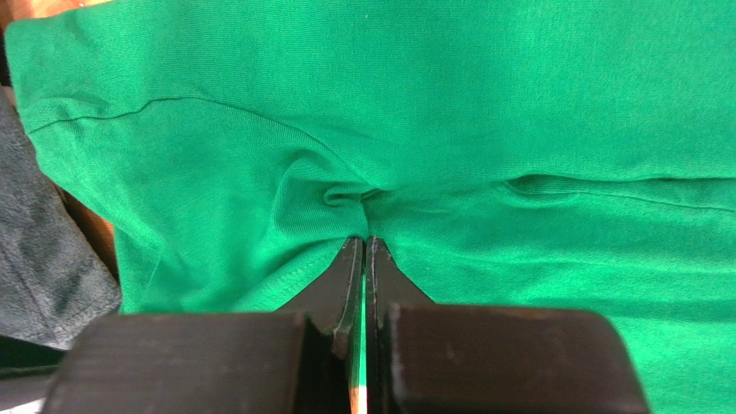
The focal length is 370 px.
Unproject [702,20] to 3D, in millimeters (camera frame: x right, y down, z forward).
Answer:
(101, -55, 110)

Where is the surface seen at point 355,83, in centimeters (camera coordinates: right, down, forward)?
(-0.3, -4.7, 14.1)

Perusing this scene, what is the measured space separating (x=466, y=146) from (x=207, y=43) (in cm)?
11.6

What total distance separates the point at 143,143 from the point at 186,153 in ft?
0.074

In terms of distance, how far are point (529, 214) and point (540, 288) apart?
0.118 ft

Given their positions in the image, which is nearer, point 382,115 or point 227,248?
point 382,115

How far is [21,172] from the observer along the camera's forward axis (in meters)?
0.222

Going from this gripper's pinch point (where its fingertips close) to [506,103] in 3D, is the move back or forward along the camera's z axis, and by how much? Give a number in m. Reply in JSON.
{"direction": "back", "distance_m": 0.018}

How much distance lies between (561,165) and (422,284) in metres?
0.078

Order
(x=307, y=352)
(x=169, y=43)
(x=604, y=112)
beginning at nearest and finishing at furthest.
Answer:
1. (x=307, y=352)
2. (x=604, y=112)
3. (x=169, y=43)

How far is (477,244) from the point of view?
14.9 centimetres

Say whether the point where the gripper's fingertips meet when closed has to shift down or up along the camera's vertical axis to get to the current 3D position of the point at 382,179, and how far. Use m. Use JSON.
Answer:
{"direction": "up", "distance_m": 0.028}

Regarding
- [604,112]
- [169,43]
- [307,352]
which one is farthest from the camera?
[169,43]

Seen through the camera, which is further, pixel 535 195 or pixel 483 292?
pixel 483 292

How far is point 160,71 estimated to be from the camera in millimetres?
165

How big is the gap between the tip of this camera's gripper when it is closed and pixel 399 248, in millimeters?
23

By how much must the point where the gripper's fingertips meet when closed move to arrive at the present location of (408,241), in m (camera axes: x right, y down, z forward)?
(0.020, -0.002, 0.011)

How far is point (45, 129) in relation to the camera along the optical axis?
188mm

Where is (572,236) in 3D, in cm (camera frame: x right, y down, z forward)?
(7.7, 1.1, 13.5)

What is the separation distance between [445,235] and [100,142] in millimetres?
169

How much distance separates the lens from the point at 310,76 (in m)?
0.145

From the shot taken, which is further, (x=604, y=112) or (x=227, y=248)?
(x=227, y=248)

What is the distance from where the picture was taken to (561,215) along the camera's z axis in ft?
0.451

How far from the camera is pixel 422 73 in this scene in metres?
0.135

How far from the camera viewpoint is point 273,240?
16.0 cm

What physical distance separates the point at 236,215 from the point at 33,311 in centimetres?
15.3

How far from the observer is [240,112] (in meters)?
0.156
